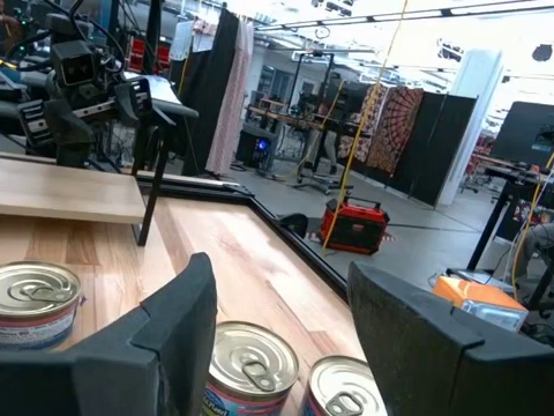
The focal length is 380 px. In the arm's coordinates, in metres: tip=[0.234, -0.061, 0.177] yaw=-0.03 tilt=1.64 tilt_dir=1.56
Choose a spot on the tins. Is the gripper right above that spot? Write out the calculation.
Tins: at (22, 303)
Spot straight below the gripper: below the picture
Error right in the picture: about -0.164 m
Error up in the picture: about 0.168 m
Picture right, in the arm's axes = (cos(yaw), sin(yaw)) = (cos(-0.03), sin(-0.03)) = (1.000, -0.030)
Picture up, in the arm's axes = (-sin(yaw), cos(yaw)) = (0.030, 1.000)
Move = error right * picture right + error up * picture up = -0.164 * (1.000, -0.030) + 0.168 * (0.030, 1.000) = (-0.159, 0.173) m
New position = tip + move = (0.234, -0.061) + (-0.159, 0.173) = (0.075, 0.112) m
Length of the move = sqrt((-0.159)^2 + 0.173^2) = 0.235 m
Lined up (within 0.02 m)? 0.235 >= 0.02, so no
